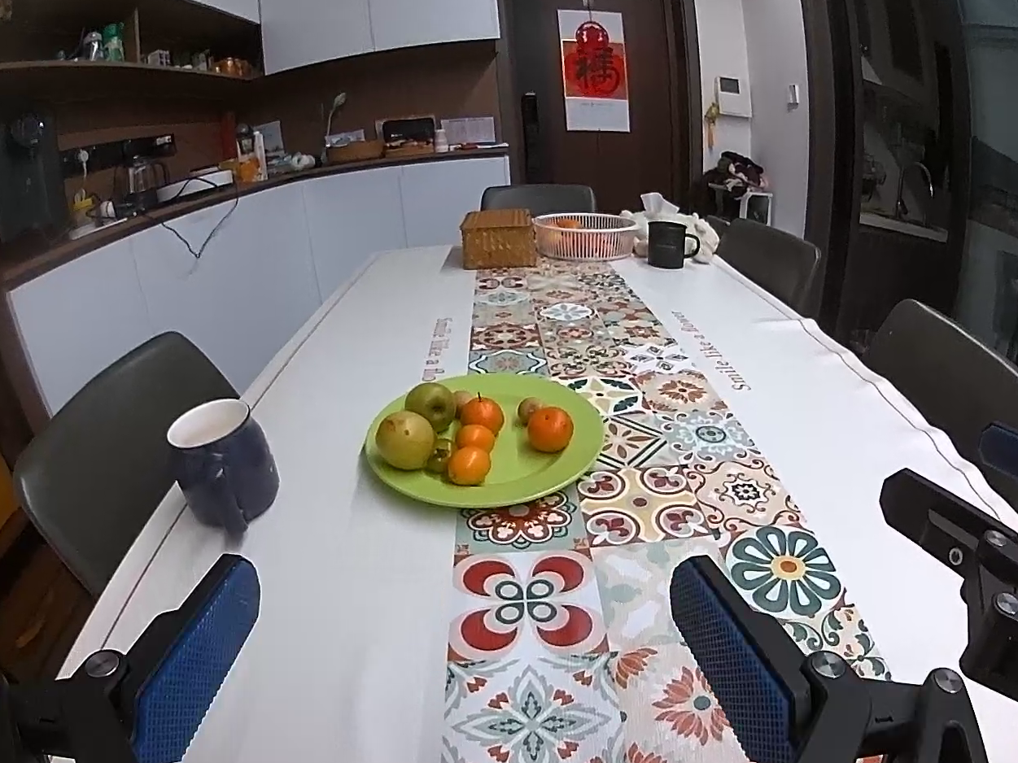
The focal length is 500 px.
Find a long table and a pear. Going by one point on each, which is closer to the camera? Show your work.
Long table: at (324, 597), depth ≈ 33.2 cm
Pear: at (404, 440), depth ≈ 41.0 cm
Comparison: 33.2 < 41.0
Closer: long table
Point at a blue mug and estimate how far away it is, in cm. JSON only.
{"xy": [224, 462], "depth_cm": 36.8}
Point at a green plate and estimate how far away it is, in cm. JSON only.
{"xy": [552, 483], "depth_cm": 39.5}
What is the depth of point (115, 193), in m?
1.252
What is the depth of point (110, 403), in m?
0.464
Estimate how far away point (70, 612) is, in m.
0.870
